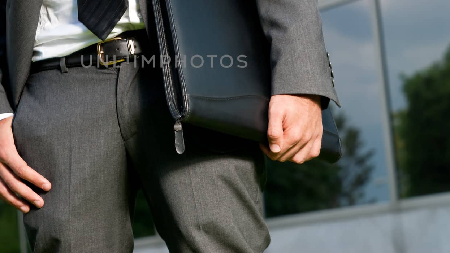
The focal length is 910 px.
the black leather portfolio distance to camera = 1.41 m.
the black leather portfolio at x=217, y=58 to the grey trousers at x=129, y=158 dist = 0.23 m.
